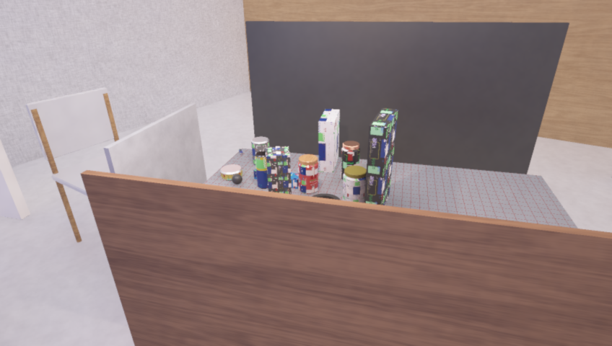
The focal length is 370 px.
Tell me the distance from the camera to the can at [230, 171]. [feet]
4.7
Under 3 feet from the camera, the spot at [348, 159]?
No.
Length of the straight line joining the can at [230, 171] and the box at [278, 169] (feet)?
1.1
